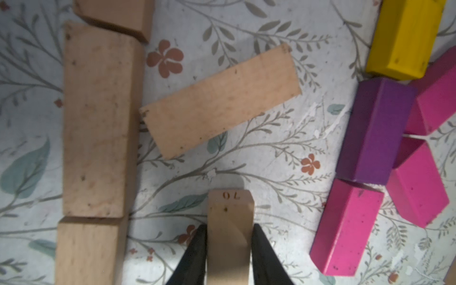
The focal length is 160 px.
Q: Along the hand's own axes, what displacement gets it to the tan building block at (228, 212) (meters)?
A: 0.000 metres right, 0.022 metres up and 0.005 metres back from the fingertips.
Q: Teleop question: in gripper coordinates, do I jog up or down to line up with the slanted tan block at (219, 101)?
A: In gripper coordinates, the vertical direction toward the slanted tan block at (219, 101) is up.
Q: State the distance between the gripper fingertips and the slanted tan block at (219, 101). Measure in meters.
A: It measures 0.071 metres.
